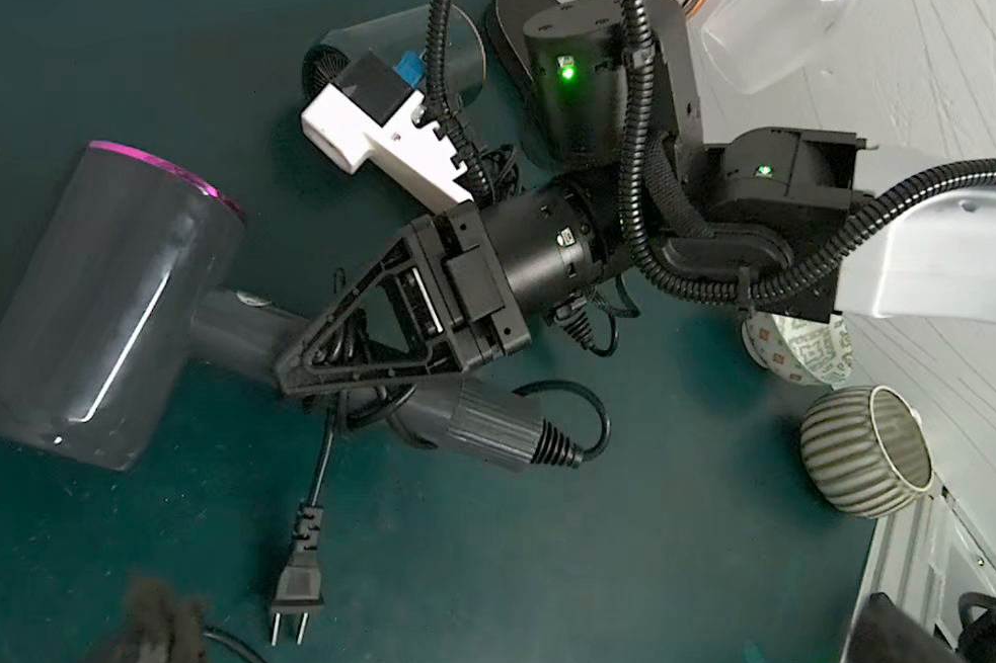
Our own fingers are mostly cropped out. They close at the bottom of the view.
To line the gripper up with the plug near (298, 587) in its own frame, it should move 101 mm to the left and 179 mm down.
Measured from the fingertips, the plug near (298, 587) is 256 mm away.
